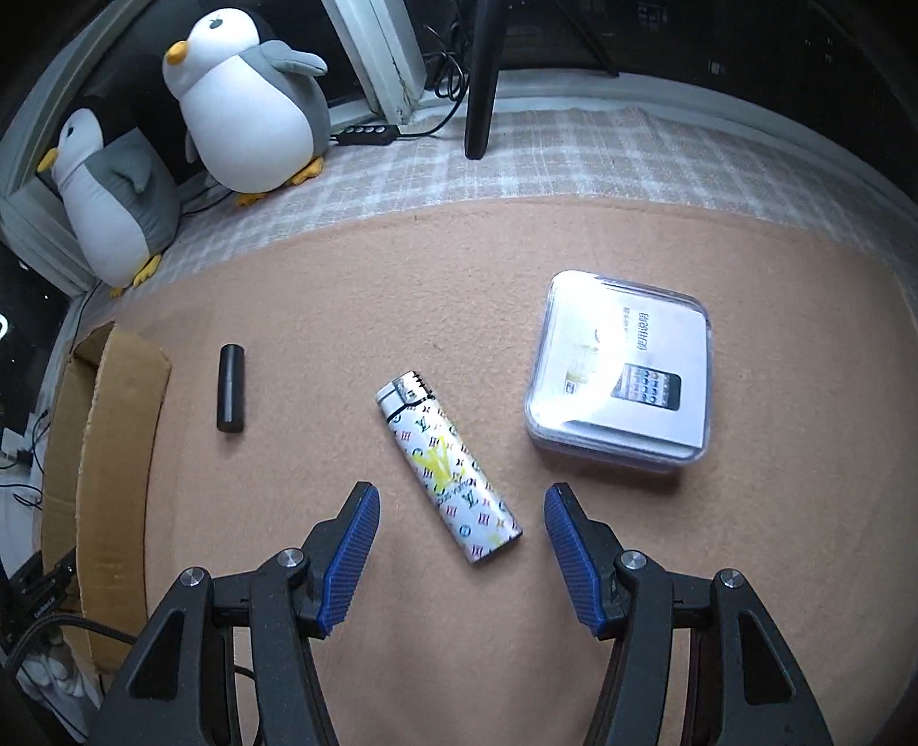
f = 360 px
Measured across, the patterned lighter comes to two centimetres.
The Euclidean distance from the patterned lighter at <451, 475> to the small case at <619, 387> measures seven centimetres.
